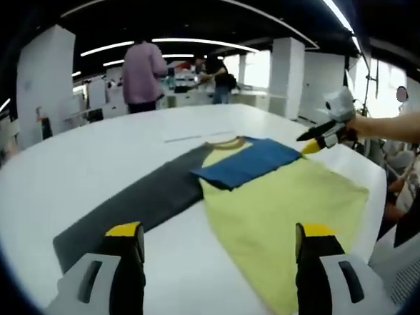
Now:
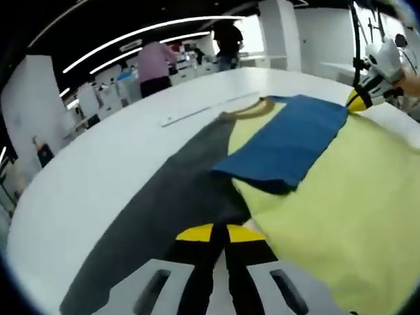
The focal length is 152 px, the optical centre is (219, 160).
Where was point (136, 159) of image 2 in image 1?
[143, 158]
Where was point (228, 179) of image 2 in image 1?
[197, 177]
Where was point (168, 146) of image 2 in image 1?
[166, 155]
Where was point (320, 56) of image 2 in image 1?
[319, 101]
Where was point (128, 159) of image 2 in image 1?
[137, 156]
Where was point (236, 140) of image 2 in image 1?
[209, 160]
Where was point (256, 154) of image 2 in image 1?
[216, 170]
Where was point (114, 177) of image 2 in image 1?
[126, 165]
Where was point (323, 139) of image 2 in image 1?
[263, 170]
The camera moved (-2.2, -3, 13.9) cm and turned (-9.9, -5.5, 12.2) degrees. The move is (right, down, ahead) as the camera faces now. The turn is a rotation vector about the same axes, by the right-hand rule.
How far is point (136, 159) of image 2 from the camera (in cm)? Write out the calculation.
Match in image 1: (143, 158)
Lens distortion: too large to triangulate
Depth ≈ 24.0 cm
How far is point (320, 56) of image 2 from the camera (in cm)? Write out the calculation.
Match in image 1: (319, 101)
Lens distortion: too large to triangulate
Depth ≈ 288.8 cm
